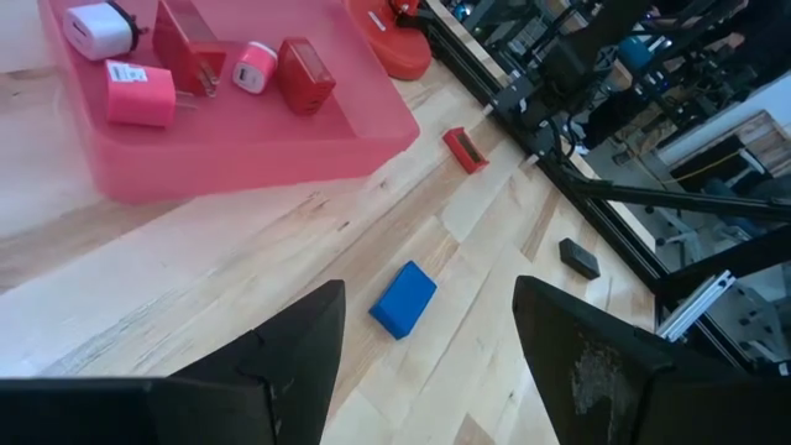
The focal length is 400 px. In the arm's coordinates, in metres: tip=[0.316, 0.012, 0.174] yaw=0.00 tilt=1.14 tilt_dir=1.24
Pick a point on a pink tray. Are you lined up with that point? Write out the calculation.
Pink tray: at (179, 162)
Where the gripper would land if it went straight down: (229, 432)
Error right in the image: about -0.080 m
Error up in the image: about 0.125 m
Image right, in the arm's axes = (cos(yaw), sin(yaw)) = (cos(0.00), sin(0.00)) = (1.000, 0.000)
Image up, in the arm's axes = (-sin(yaw), cos(yaw)) = (0.000, 1.000)
Move = error right * image right + error up * image up = -0.080 * (1.000, 0.000) + 0.125 * (0.000, 1.000) = (-0.080, 0.125) m
New position = tip + move = (0.316, 0.012) + (-0.080, 0.125) = (0.236, 0.137) m
Length of the move = sqrt((-0.080)^2 + 0.125^2) = 0.148 m
Lined up (within 0.02 m)? 0.148 >= 0.02, so no
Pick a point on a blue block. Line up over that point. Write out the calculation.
Blue block: at (397, 310)
Where the gripper would land if it went straight down: (229, 432)
Error right in the image: about 0.102 m
Error up in the image: about 0.099 m
Image right, in the arm's axes = (cos(yaw), sin(yaw)) = (cos(0.00), sin(0.00)) = (1.000, 0.000)
Image up, in the arm's axes = (-sin(yaw), cos(yaw)) = (0.000, 1.000)
Move = error right * image right + error up * image up = 0.102 * (1.000, 0.000) + 0.099 * (0.000, 1.000) = (0.102, 0.099) m
New position = tip + move = (0.316, 0.012) + (0.102, 0.099) = (0.418, 0.111) m
Length of the move = sqrt(0.102^2 + 0.099^2) = 0.142 m
Lined up before moving (within 0.02 m)? 0.142 >= 0.02, so no
